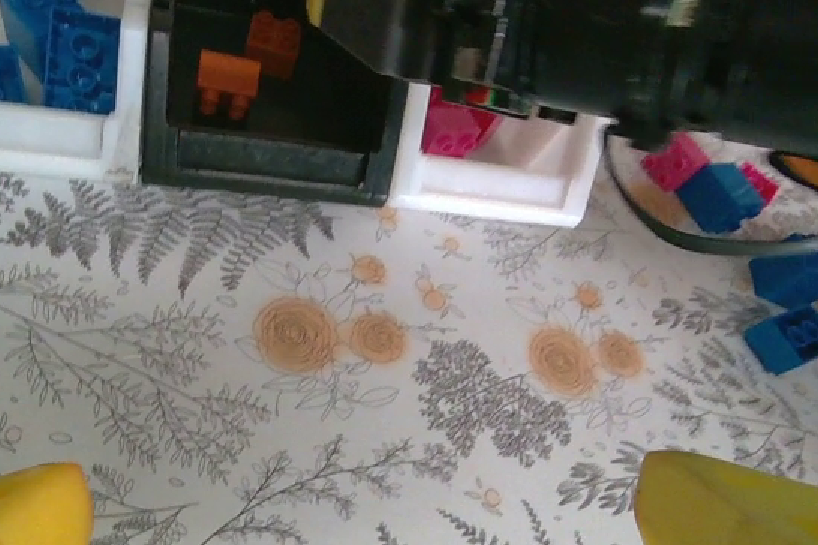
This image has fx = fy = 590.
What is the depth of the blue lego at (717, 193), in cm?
41.4
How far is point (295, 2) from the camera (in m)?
0.383
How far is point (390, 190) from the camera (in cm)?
30.0
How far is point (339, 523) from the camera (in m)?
0.238
